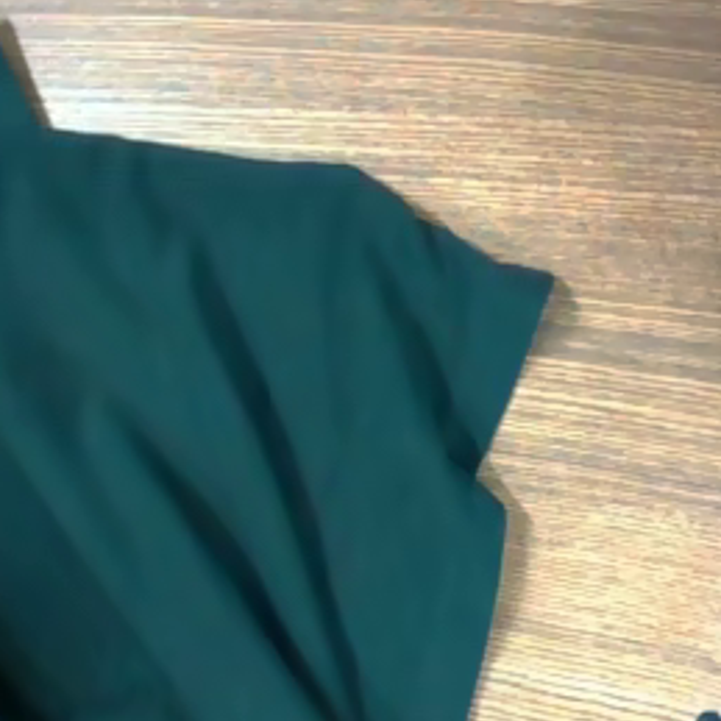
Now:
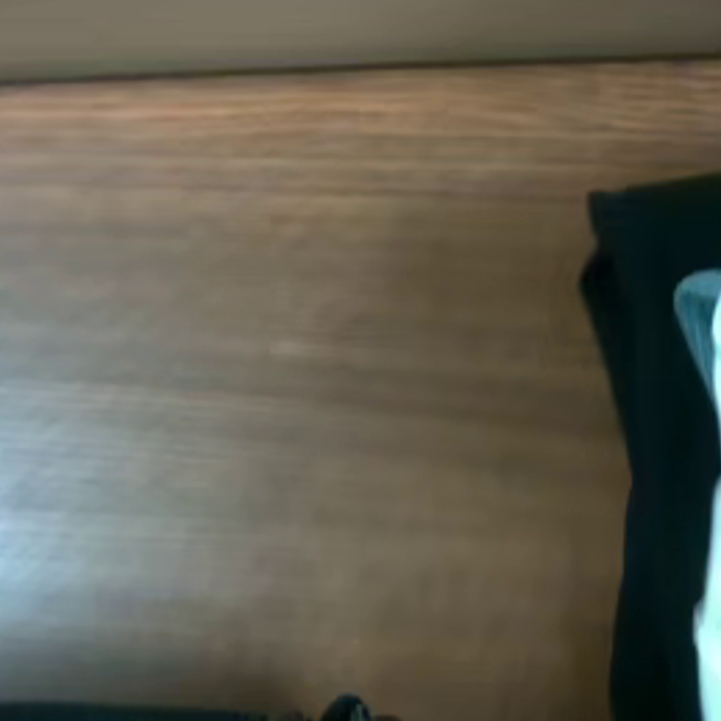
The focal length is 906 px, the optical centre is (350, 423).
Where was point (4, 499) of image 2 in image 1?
[344, 101]
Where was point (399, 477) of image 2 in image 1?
[644, 85]
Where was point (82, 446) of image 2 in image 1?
[404, 65]
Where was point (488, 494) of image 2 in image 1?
[711, 97]
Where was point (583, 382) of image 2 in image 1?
out of view
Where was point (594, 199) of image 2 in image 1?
out of view
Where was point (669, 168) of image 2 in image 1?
out of view
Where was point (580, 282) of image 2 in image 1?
out of view
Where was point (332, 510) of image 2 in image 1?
[592, 107]
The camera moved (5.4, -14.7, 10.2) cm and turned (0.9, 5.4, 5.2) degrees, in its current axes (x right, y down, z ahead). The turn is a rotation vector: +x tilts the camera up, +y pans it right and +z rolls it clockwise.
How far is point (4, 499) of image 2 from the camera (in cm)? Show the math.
Match in image 1: (344, 101)
Lens distortion: small
Without the rotation = (344, 101) rotated by (-0.9, -5.4, -5.2) degrees = (230, 121)
Shift in y = 121 - 499 = -378 px
Pixels from centre = 121 - 423 = -302 px
Depth = (focal length * move down - pixels from centre * move ahead) / shift = (906 * (-14.7) - (-302) * 10.2) / (-378) = (-13318.2 - (-3080.4)) / (-378) = -10237.8 / (-378) = 27.1 cm
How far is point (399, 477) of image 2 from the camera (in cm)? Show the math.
Match in image 1: (644, 85)
Lens distortion: small
Without the rotation = (644, 85) rotated by (-0.9, -5.4, -5.2) degrees = (521, 88)
Shift in y = 88 - 477 = -389 px
Pixels from centre = 88 - 423 = -335 px
Depth = (focal length * move down - pixels from centre * move ahead) / shift = (906 * (-14.7) - (-335) * 10.2) / (-389) = (-13318.2 - (-3417)) / (-389) = -9901.2 / (-389) = 25.5 cm
